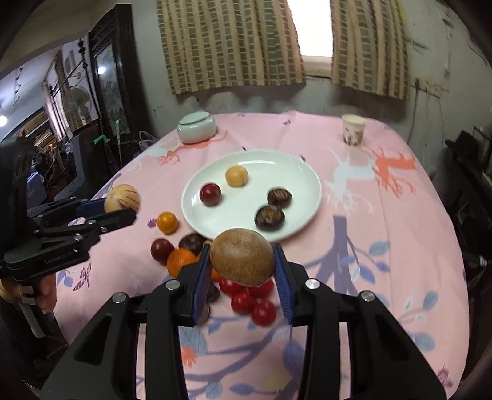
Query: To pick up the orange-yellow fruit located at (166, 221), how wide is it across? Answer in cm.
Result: 3.9 centimeters.
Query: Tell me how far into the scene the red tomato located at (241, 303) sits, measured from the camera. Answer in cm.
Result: 19.5 centimeters.
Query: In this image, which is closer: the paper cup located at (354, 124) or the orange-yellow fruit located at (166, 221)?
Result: The orange-yellow fruit.
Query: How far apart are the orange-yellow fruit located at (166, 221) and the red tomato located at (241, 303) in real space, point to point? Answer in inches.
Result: 7.7 inches.
